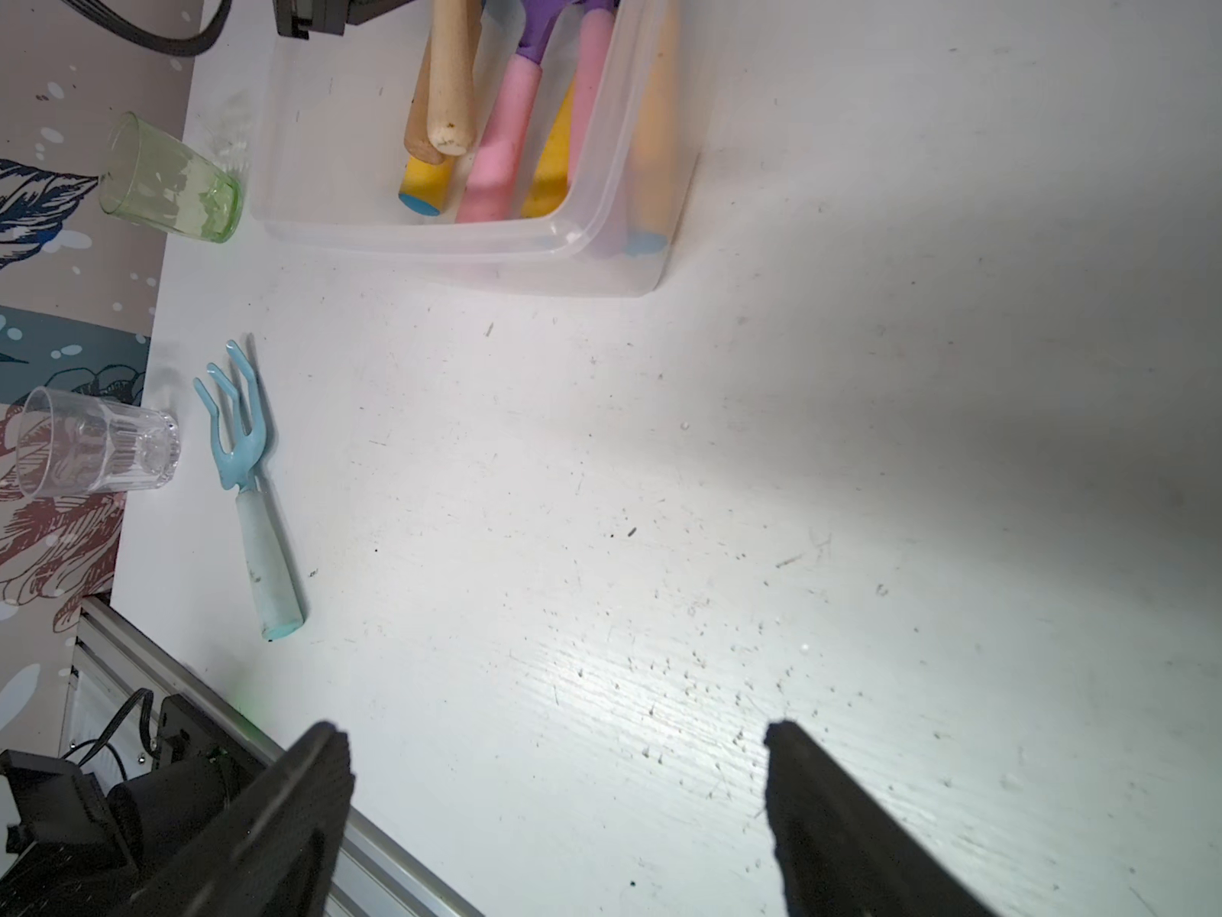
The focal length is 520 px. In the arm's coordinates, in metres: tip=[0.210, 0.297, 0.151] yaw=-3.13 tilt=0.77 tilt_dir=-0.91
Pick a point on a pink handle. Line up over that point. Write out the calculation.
Pink handle: at (498, 157)
Where the gripper would land: (723, 623)
Offset right in the picture: about -0.093 m
Offset up in the picture: about 0.208 m
Picture right, in the arm's axes = (cos(yaw), sin(yaw)) = (cos(-3.13), sin(-3.13)) = (-1.000, -0.012)
Picture up, in the arm's axes = (-sin(yaw), cos(yaw)) = (0.012, -1.000)
Move = offset right * picture right + offset up * picture up = -0.093 * (-1.000, -0.012) + 0.208 * (0.012, -1.000) = (0.095, -0.207) m
Target = tip + move = (0.210, 0.297) + (0.095, -0.207) = (0.305, 0.090) m
Length of the move = sqrt(0.095^2 + (-0.207)^2) = 0.228 m
Lined up before the move (within 0.02 m)? 0.228 >= 0.02, so no
